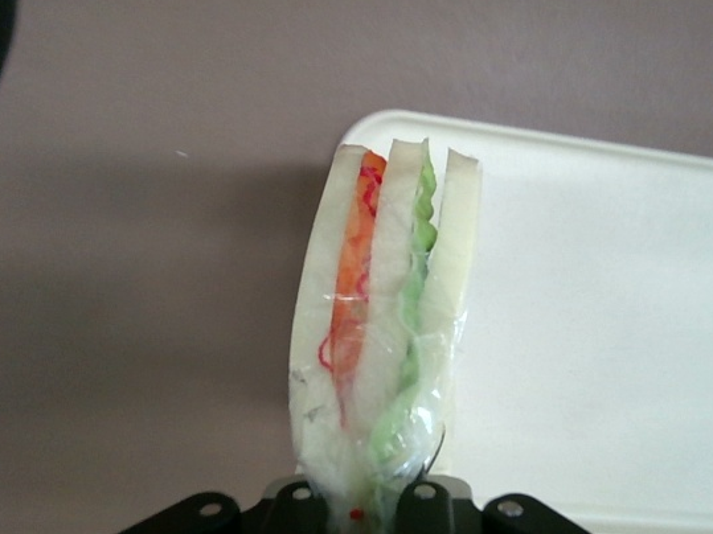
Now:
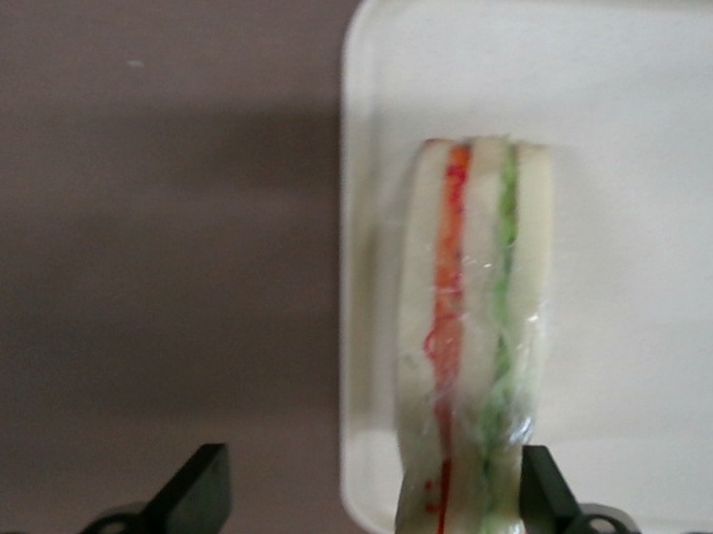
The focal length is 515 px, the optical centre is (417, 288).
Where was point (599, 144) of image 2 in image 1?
[499, 229]
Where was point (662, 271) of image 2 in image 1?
[540, 316]
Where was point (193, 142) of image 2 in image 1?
[217, 209]
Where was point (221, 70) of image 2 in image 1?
[244, 163]
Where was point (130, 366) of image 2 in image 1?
[138, 377]
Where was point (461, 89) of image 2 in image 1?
hidden
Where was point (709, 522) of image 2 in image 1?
[578, 505]
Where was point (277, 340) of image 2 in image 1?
[262, 358]
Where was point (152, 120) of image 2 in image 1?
[188, 193]
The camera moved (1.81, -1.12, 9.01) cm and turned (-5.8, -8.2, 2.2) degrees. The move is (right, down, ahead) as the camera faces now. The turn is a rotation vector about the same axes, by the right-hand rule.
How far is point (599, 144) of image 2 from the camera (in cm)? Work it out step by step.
Match in image 1: (499, 229)
Lens distortion: small
Without the rotation = (499, 229) rotated by (5.8, 8.2, -2.2) degrees = (576, 168)
Parallax in y = 168 - 144 = 24 px
Pixels from centre = 168 - 288 = -120 px
Depth = (focal length * move down - pixels from centre * move ahead) / parallax = (515 * (-1.12) - (-120) * 9.01) / 24 = (-576.8 - (-1081.2)) / 24 = 504.4 / 24 = 21.0 cm
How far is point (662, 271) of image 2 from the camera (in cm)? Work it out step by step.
Match in image 1: (540, 316)
Lens distortion: small
Without the rotation = (540, 316) rotated by (5.8, 8.2, -2.2) degrees = (621, 257)
Parallax in x = 621 - 662 = -41 px
Pixels from centre = 621 - 417 = 204 px
Depth = (focal length * move right - pixels from centre * move ahead) / parallax = (515 * 1.81 - 204 * 9.01) / (-41) = (932.15 - 1838.04) / (-41) = -905.89 / (-41) = 22.1 cm
